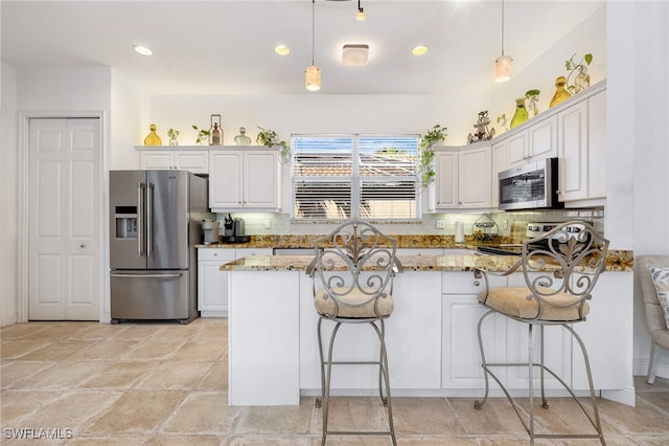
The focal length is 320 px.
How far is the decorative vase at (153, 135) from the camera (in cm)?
426.6
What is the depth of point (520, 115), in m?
3.469
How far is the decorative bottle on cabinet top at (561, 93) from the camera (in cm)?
284.8
